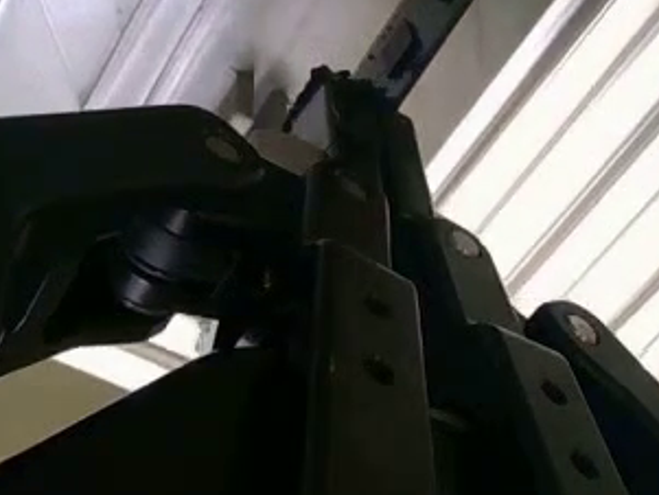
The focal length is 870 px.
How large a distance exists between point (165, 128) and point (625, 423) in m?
0.07

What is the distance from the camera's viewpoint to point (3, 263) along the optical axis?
7.8cm

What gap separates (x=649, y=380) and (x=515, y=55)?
0.457 ft

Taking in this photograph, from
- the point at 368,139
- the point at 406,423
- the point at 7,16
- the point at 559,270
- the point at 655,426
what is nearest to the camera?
the point at 406,423

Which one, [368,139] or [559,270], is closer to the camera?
[368,139]

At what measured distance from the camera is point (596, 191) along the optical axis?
10.17 inches

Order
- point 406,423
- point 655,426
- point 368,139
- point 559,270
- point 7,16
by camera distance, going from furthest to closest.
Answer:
point 559,270
point 7,16
point 368,139
point 655,426
point 406,423

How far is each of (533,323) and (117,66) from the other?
0.14 m

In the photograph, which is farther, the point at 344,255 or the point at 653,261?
the point at 653,261

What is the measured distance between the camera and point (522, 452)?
0.269 feet

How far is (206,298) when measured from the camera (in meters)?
0.11

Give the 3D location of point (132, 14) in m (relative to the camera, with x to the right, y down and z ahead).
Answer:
(-0.048, -0.056, 0.205)

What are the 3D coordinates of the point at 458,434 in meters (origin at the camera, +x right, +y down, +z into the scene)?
(0.013, 0.019, 0.091)

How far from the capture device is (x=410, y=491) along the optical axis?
0.07 meters

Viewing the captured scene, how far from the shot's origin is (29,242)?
8.5 cm

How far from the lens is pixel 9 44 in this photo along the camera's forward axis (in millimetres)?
211

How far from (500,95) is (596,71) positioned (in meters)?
0.03

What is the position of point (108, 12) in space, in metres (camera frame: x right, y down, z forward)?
(-0.054, -0.058, 0.208)

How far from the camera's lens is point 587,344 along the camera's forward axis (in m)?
0.11

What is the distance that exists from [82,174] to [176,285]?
0.02 m

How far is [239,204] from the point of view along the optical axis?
0.10 m

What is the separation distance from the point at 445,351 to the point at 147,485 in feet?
0.14

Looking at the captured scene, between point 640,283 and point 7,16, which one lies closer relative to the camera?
point 7,16
